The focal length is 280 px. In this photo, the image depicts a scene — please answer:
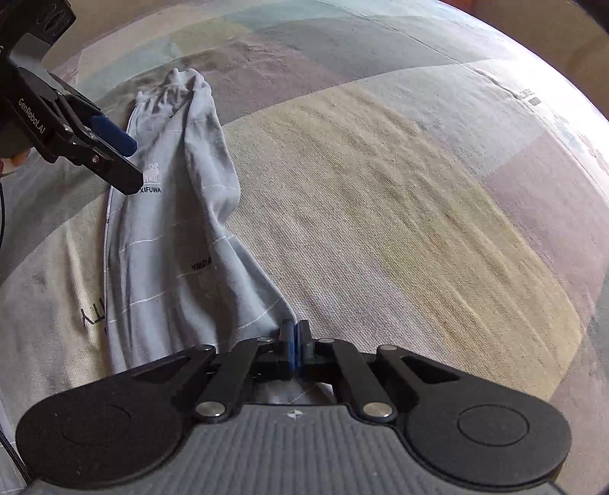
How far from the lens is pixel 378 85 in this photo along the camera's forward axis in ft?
0.87

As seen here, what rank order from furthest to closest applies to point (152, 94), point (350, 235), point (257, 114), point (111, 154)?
point (152, 94)
point (257, 114)
point (350, 235)
point (111, 154)

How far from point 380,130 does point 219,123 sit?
14.7 cm

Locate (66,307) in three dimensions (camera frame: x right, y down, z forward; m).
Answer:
(-0.180, 0.035, 0.168)

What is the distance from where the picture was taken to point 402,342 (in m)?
0.16

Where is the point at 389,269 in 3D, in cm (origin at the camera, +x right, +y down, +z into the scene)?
(6.1, 0.5, 17.6)

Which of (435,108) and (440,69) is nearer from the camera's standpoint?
(435,108)

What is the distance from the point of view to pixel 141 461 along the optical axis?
3.8 cm

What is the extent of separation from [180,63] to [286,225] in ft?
1.10

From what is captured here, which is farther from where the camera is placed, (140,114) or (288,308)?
(140,114)

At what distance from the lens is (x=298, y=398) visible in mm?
131

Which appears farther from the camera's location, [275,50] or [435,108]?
[275,50]

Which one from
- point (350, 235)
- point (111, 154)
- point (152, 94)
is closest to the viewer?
point (111, 154)

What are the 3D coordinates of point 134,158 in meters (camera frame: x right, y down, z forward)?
(-0.154, -0.099, 0.228)

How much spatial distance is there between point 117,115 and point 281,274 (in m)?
0.30

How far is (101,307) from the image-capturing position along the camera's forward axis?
169 millimetres

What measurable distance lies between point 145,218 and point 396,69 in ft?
1.11

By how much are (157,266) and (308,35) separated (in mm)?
403

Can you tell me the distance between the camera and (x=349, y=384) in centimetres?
7.1

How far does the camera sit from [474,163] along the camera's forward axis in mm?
214

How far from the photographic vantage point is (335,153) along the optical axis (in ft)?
0.71

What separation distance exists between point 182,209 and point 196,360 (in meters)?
0.14

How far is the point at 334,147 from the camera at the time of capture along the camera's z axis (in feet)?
0.72
